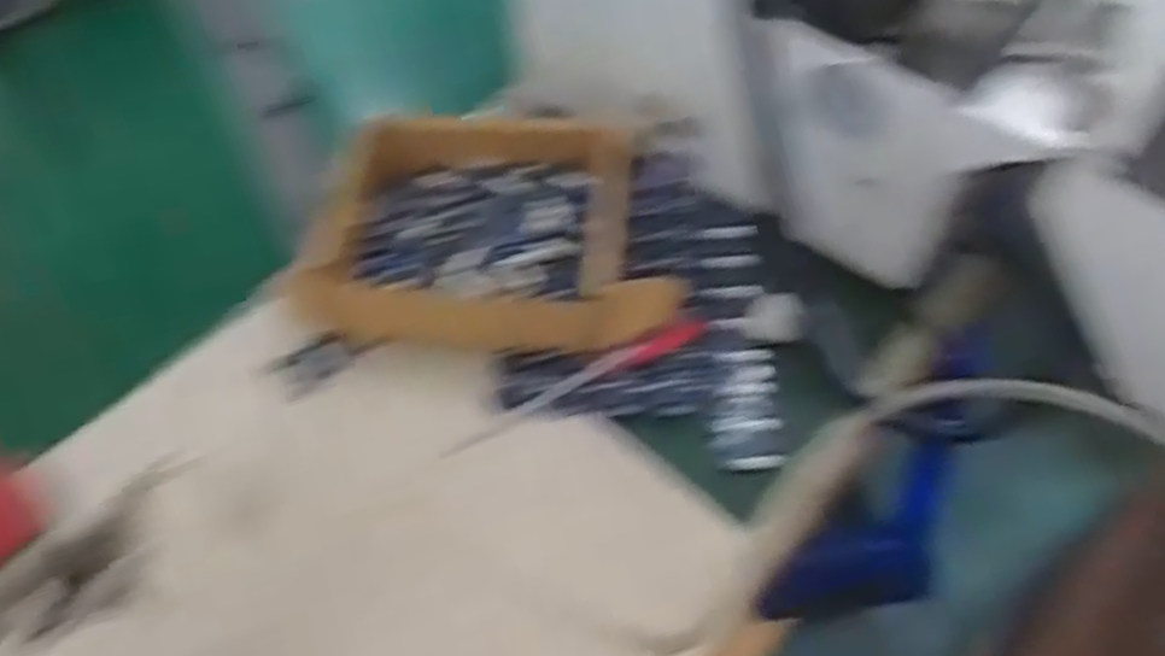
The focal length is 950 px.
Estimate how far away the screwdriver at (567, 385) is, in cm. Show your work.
Edge pixels: (449, 448), (705, 327)
Physical span across the line of sight ≈ 15.8 cm
Apparent span = √((705 - 449)² + (448 - 327)²) = 283 px
Depth = focal length · physical span / apparent span = 950 · 15.8 / 283 = 53.0 cm
